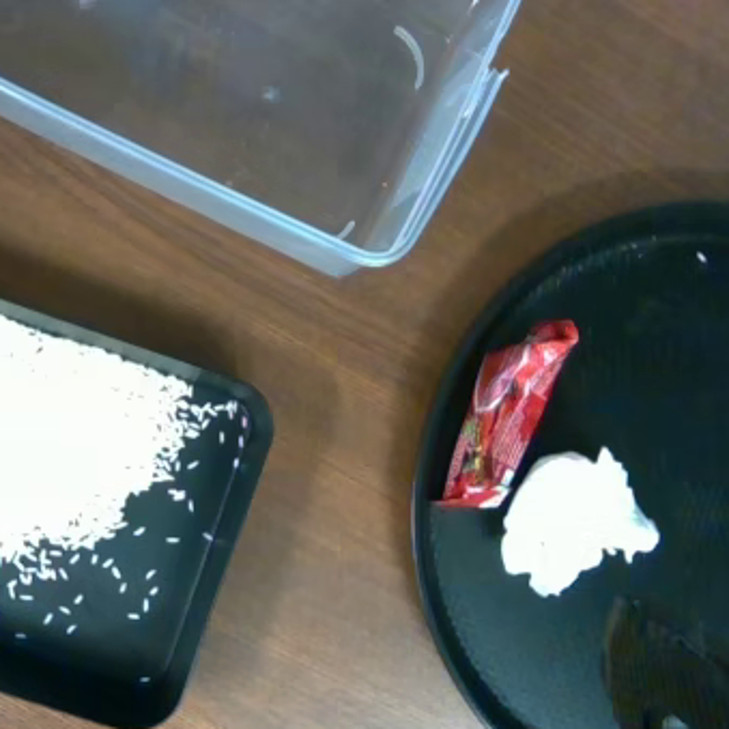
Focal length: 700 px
- the red snack wrapper long side (cm): 10.9
- the red snack wrapper - width (cm): 3.9
- the red snack wrapper distance to camera (cm): 36.9
